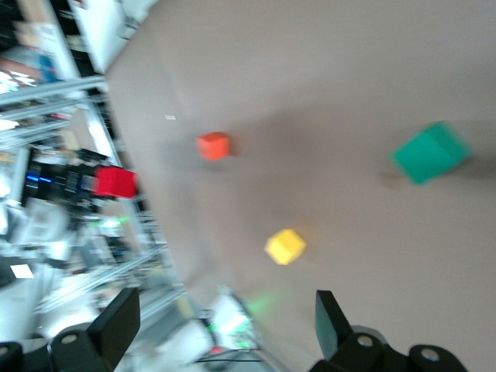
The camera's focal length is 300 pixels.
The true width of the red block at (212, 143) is 78 mm.
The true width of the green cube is 51 mm.
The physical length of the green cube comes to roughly 71 mm.
